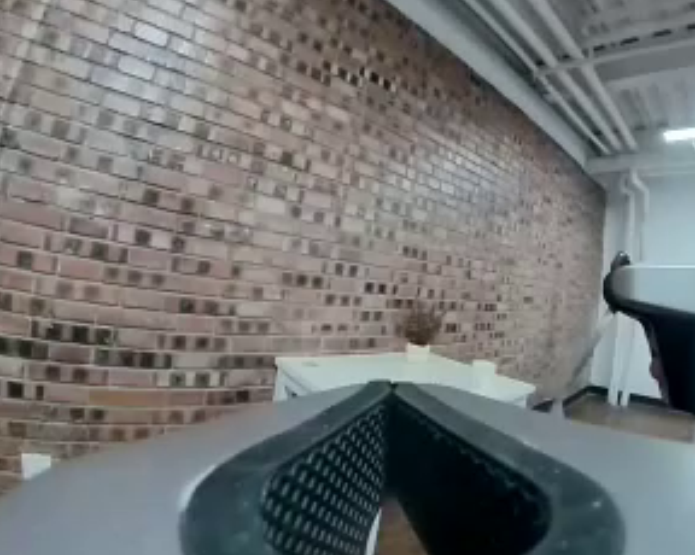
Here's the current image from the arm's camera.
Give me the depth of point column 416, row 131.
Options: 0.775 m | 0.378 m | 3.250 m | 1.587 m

1.587 m

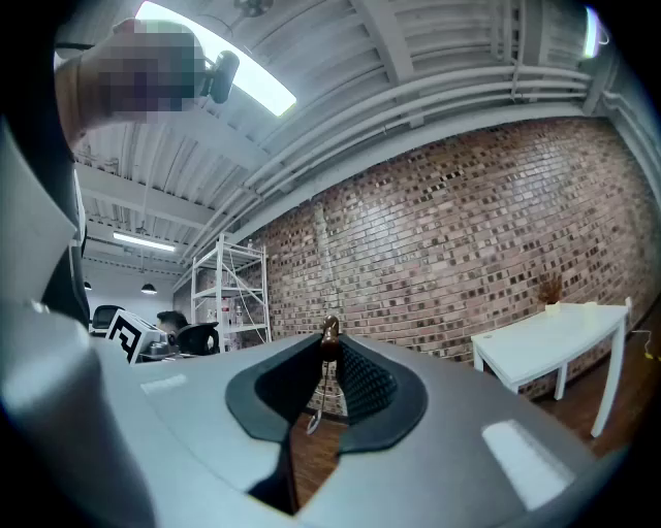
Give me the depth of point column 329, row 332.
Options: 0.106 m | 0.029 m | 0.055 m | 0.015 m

0.106 m

